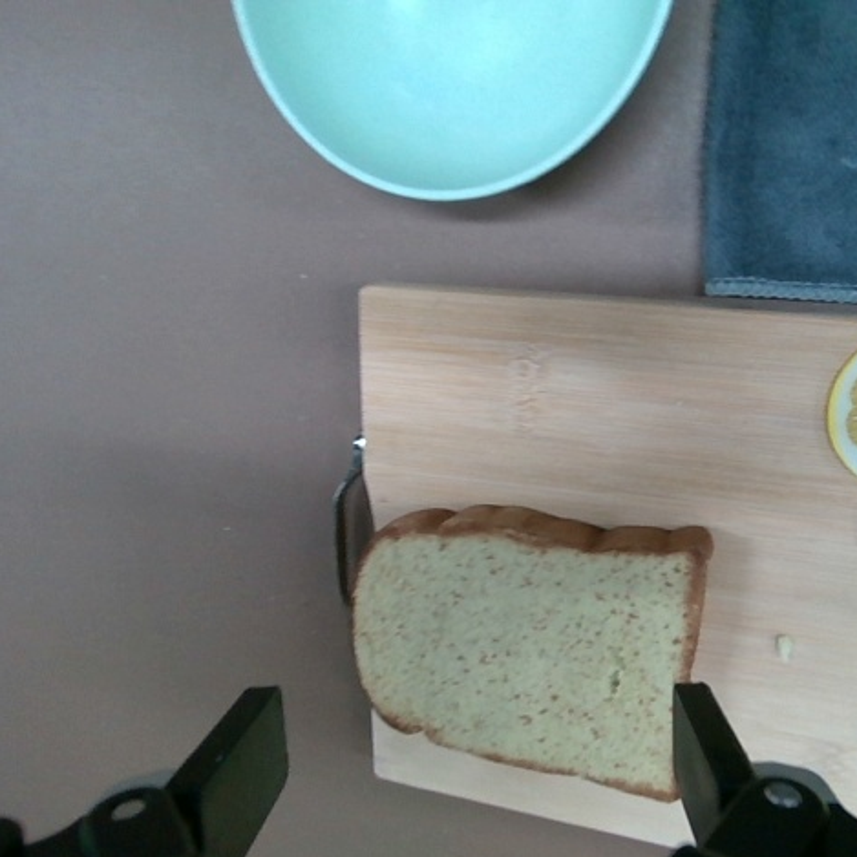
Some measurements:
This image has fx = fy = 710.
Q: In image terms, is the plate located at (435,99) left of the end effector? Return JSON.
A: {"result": true}
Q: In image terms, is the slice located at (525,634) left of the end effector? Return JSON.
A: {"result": false}
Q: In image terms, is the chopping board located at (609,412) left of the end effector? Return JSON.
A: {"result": false}
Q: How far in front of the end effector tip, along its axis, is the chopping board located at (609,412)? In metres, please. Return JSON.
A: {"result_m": 0.108}
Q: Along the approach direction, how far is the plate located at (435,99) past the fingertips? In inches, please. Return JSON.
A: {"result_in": 3.8}
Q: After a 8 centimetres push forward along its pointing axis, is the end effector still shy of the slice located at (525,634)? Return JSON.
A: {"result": true}
